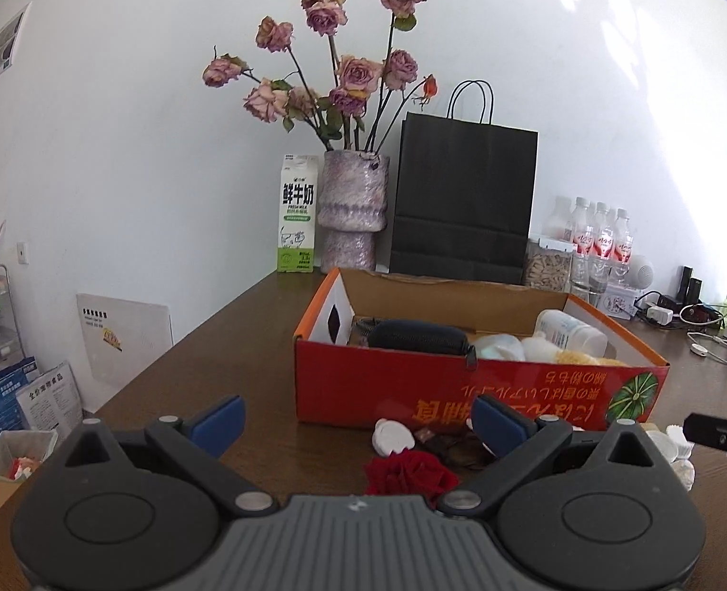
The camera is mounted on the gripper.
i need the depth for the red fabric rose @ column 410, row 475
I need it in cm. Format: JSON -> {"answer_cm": 17.2}
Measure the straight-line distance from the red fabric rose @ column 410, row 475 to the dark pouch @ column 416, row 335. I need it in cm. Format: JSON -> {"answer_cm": 9.3}
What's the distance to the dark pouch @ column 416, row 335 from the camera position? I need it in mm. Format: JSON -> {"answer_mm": 232}
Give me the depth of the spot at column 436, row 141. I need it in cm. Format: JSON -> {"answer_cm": 59.6}
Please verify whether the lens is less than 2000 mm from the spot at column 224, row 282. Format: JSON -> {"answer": true}
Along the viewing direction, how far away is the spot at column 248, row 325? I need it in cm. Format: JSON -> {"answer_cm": 42.9}
